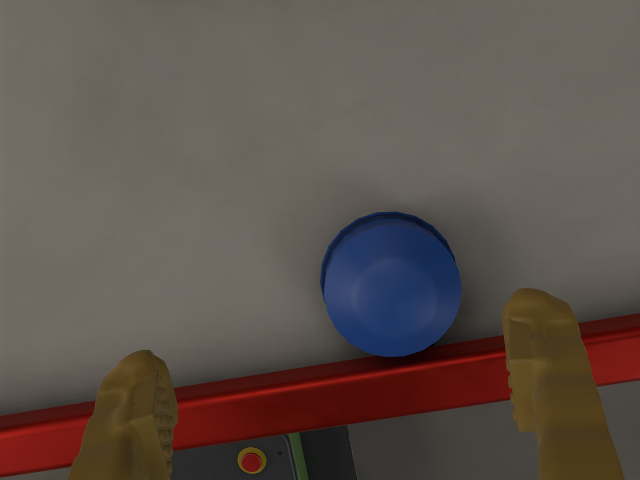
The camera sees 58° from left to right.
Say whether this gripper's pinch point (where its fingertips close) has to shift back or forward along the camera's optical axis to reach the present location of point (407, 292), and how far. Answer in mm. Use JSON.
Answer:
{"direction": "forward", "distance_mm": 106}

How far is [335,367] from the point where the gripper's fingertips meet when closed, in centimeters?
14.9

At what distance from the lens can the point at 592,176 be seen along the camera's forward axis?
0.302 m

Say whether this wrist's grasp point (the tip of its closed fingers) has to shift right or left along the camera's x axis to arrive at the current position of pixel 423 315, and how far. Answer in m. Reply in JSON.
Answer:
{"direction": "right", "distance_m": 0.046}

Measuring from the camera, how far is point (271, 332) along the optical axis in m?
0.325

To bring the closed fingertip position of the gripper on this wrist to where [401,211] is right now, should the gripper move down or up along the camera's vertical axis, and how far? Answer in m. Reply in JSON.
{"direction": "up", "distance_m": 0.050}

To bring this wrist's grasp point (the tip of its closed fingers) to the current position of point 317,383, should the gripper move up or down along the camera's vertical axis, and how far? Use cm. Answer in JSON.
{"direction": "down", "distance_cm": 4.1}

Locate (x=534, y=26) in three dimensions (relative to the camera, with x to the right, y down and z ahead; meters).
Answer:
(0.108, -0.108, 0.288)

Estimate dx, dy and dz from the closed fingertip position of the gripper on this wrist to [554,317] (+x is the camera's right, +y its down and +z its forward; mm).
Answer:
(55, -15, -25)

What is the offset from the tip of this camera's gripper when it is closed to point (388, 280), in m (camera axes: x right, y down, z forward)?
(0.028, -0.016, 0.106)

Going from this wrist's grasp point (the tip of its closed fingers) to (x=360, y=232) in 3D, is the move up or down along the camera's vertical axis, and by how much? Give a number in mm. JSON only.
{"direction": "up", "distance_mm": 39}

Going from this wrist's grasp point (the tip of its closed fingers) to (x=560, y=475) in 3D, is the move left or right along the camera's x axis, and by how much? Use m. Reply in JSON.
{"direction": "right", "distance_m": 0.033}

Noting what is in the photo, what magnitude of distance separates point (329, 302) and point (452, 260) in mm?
65

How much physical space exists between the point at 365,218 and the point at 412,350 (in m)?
0.074

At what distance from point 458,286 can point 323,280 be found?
72 millimetres

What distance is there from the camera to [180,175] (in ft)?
1.016

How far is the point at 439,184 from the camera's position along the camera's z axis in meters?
0.305

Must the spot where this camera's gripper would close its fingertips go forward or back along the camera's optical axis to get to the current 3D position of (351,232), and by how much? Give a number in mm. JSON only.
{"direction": "forward", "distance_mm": 133}

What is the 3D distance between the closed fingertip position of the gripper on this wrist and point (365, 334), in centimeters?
11.8

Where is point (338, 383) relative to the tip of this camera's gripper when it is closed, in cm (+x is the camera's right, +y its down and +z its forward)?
(0.5, 4.1, 13.3)
